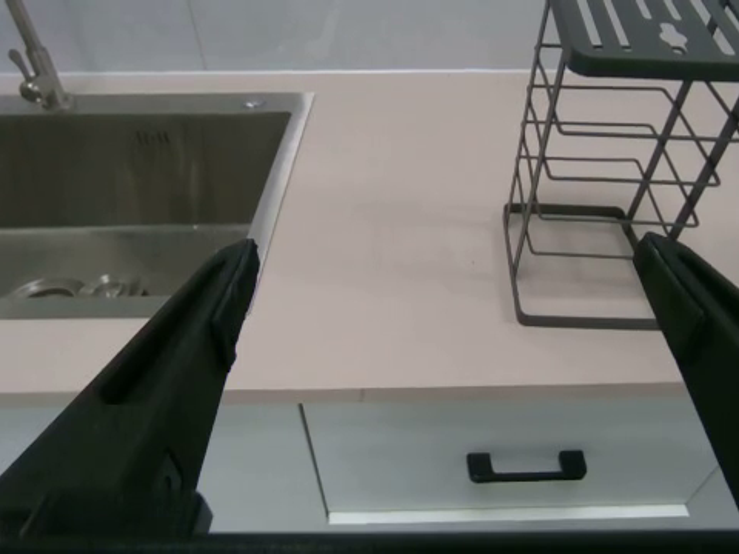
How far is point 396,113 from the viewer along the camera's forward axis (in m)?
0.64

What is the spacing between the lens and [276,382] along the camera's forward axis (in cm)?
33.9

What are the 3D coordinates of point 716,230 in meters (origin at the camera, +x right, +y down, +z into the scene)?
(0.325, -0.044, 0.445)

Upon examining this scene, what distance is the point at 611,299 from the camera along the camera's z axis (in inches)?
14.95

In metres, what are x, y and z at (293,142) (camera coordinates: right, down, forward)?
(-0.087, -0.155, 0.591)

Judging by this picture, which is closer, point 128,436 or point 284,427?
point 128,436

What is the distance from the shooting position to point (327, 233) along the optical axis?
1.513ft

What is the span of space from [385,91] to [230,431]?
50.0cm

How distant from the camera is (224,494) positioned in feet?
1.53

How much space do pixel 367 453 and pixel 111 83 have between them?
638 millimetres

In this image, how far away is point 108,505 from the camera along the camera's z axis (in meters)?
0.07

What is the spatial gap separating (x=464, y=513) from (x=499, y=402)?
0.653ft

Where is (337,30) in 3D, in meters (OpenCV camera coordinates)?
(-0.044, -0.350, 0.723)

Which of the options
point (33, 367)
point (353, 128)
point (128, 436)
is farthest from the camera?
point (353, 128)

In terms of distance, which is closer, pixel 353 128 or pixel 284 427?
pixel 284 427

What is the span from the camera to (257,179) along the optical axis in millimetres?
688

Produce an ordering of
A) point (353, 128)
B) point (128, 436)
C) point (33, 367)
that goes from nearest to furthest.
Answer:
point (128, 436) → point (33, 367) → point (353, 128)

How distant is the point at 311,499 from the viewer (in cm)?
46.9

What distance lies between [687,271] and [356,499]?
16.87 inches

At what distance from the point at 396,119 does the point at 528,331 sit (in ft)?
1.20

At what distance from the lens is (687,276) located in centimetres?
10.4

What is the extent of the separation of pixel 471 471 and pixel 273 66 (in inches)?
24.61

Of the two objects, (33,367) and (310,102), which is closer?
(33,367)
